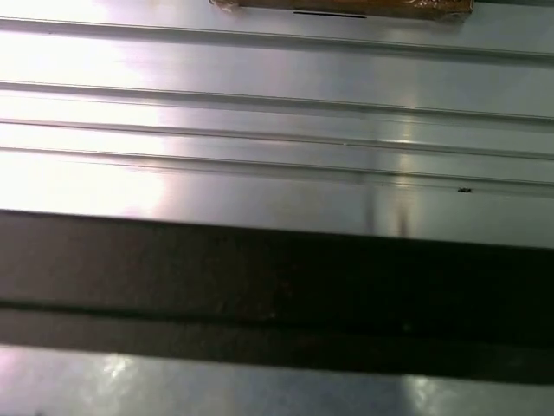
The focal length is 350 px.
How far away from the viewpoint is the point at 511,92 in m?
0.21

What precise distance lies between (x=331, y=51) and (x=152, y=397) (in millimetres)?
220

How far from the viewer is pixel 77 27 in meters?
0.21

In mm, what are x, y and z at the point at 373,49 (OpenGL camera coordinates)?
(60, 99, -210)

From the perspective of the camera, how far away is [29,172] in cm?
21.2

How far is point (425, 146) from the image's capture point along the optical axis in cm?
21.2

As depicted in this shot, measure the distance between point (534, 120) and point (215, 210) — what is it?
20.6cm

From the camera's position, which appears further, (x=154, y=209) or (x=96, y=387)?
(x=154, y=209)

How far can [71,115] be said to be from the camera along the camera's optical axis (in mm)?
212

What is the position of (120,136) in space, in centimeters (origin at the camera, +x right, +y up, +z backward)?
(-9.6, 4.7, -21.3)

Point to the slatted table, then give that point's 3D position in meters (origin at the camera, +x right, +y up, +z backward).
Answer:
(278, 79), at (0.002, 0.081, -0.210)

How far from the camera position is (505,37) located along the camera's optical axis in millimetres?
210

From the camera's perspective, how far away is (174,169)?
8.41 inches

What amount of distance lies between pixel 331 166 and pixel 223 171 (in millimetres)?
67

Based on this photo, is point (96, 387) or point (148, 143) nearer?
point (96, 387)

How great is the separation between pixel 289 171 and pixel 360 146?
1.83 inches

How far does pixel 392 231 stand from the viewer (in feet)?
0.69
